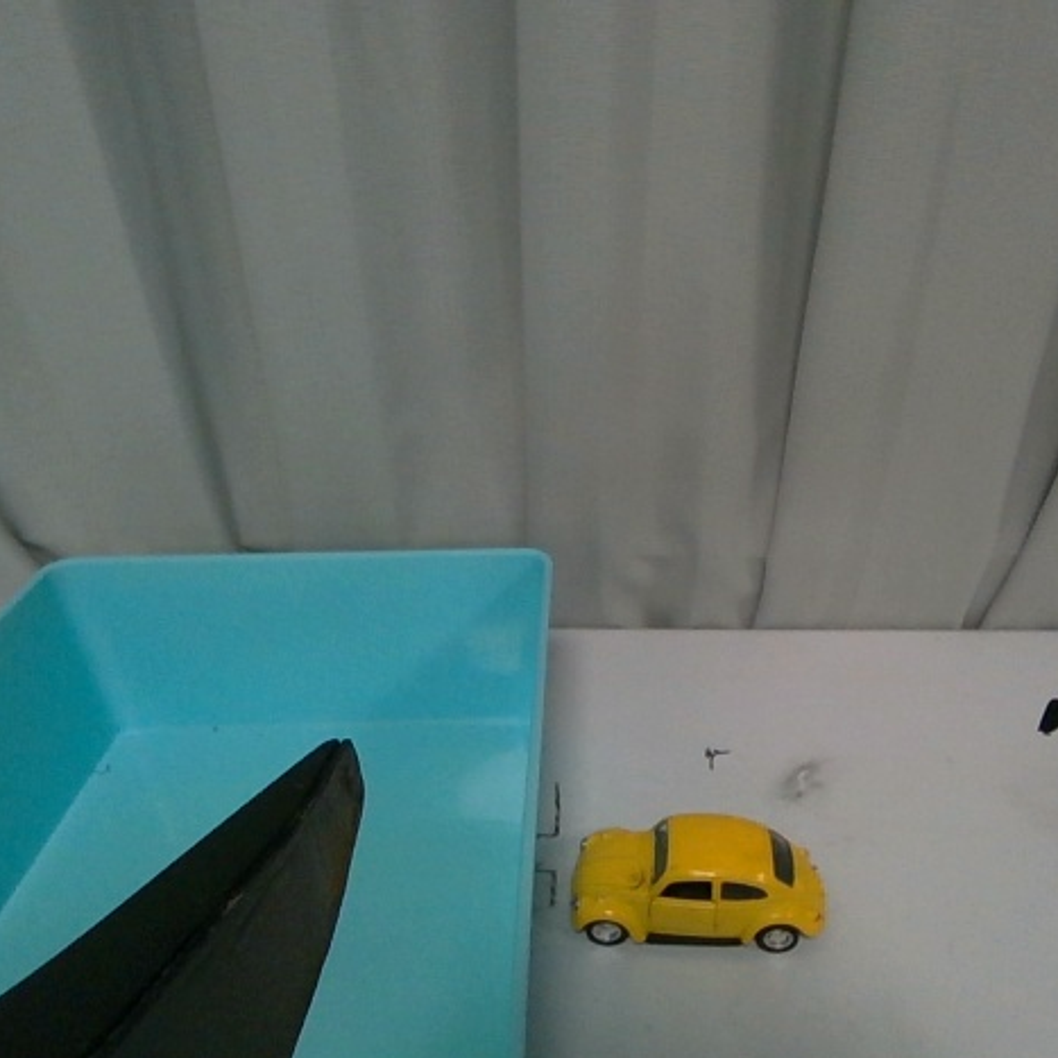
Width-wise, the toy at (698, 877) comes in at 0.050 m.
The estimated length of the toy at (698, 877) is 0.102 m.
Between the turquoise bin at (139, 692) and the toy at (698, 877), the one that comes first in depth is the toy.
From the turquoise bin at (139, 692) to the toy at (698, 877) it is 0.305 m.
